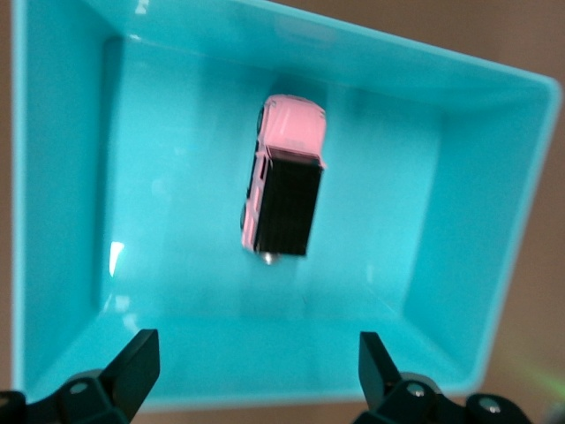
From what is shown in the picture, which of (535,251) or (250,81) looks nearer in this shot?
(250,81)

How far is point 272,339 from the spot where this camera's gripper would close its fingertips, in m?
0.137

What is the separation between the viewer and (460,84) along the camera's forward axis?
26.0 centimetres

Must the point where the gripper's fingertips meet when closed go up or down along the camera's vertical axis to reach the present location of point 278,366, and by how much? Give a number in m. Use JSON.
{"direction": "down", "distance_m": 0.057}

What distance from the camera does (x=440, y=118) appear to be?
32.6 cm

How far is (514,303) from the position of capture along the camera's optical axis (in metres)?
0.401

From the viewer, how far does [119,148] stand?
267mm

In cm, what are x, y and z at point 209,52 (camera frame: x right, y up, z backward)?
(-5.8, 12.5, -26.3)

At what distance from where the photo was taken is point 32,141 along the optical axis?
17.5cm

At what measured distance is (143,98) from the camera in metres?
0.264

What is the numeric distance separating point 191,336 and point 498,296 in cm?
24.4

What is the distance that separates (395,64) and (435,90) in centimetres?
6.3

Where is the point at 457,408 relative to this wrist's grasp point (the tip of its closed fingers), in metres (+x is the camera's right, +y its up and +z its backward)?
(0.063, 0.001, 0.062)

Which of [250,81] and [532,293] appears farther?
[532,293]

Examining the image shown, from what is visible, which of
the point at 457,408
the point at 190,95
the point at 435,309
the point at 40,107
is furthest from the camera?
the point at 435,309

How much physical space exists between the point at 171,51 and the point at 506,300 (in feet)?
1.433

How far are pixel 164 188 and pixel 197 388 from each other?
153mm

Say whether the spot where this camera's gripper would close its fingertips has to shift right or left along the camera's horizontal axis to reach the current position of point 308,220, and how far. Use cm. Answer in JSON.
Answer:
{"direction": "right", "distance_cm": 2.9}

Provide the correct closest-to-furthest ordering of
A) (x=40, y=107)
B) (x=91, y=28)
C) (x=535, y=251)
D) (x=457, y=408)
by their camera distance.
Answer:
(x=457, y=408) → (x=40, y=107) → (x=91, y=28) → (x=535, y=251)

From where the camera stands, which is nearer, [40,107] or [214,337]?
[40,107]

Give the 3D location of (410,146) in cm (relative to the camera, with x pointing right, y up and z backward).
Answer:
(12.1, 6.4, -32.6)

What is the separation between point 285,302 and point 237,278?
0.053 meters

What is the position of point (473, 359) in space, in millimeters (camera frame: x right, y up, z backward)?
(152, -117, -272)

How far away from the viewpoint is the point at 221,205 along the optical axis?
296mm

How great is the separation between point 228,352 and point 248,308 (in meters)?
0.057

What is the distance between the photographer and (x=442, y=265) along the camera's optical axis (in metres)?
0.314

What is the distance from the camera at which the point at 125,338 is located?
260mm
